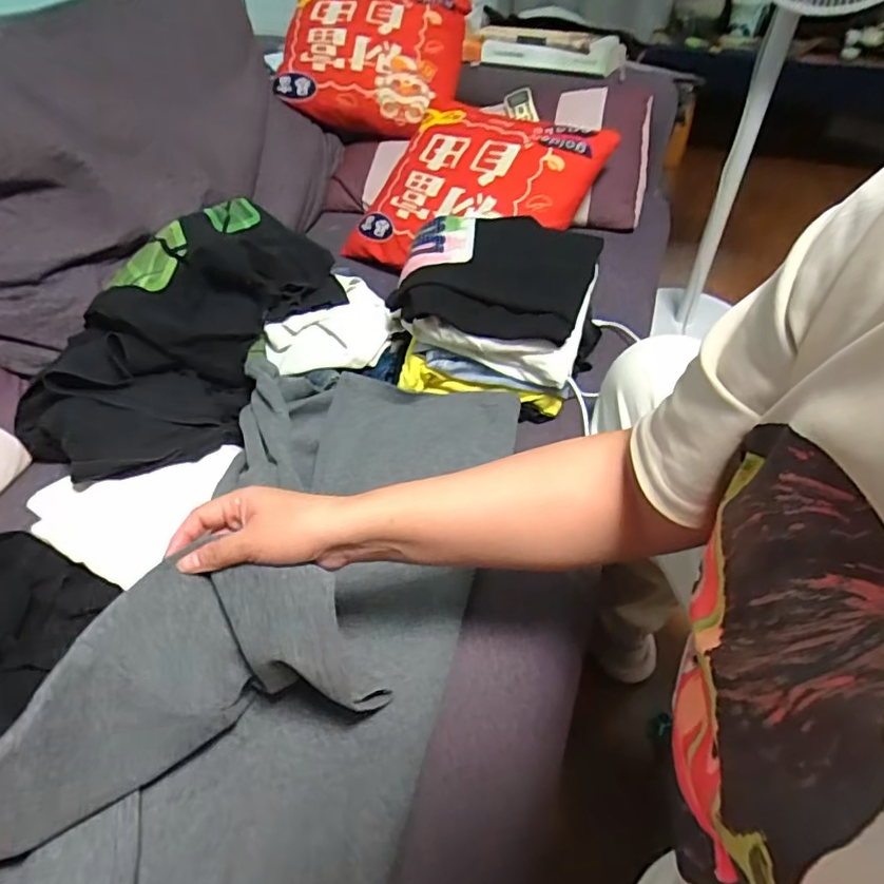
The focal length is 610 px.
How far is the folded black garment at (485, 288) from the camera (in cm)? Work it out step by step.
Edges: (400, 281), (578, 317)
Physical size ≈ 23.8 cm
Size in pixels = √((578 − 400)² + (317 − 281)²) = 182 px
Depth = focal length × physical size / size in pixels = 610 × 23.8 / 182 = 79.8 cm
